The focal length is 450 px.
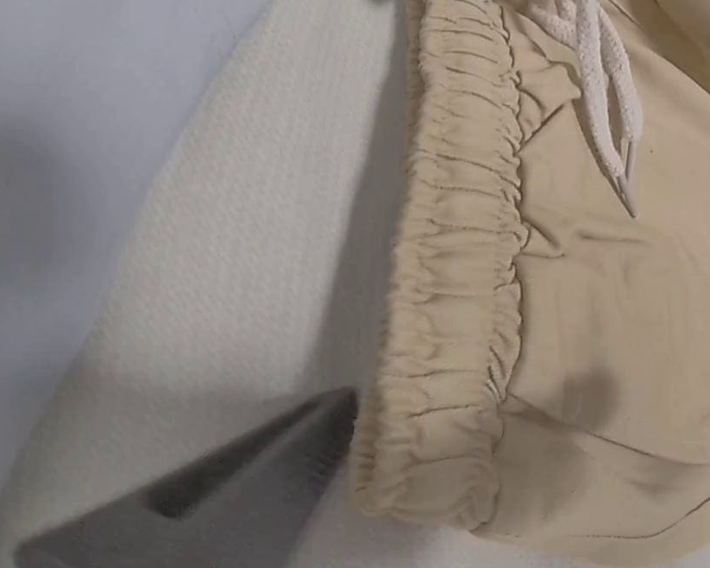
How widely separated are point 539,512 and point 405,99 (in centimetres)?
10.9

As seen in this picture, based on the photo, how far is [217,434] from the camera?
0.088 m

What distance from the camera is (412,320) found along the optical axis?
0.305ft

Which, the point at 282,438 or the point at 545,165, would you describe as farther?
the point at 545,165

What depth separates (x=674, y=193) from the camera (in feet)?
0.429

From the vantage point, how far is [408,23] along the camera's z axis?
0.396 feet

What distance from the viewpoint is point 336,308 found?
0.101 metres

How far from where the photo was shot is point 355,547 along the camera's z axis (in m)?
0.089

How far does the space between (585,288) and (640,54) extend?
0.383 feet

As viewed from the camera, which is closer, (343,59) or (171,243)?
(171,243)

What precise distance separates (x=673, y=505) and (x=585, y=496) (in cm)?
4.4

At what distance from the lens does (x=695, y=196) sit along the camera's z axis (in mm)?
135

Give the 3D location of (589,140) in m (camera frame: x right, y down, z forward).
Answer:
(0.070, -0.043, 0.118)

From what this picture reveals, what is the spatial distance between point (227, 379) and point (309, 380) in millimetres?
16

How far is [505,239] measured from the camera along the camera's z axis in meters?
0.102

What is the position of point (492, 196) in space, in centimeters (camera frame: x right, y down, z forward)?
(3.2, -2.0, 10.2)

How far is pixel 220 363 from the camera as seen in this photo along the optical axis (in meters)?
0.091

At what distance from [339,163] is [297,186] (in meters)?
0.012

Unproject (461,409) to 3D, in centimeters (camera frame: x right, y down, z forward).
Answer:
(2.0, 2.6, 9.1)

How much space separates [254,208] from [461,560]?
0.088 metres
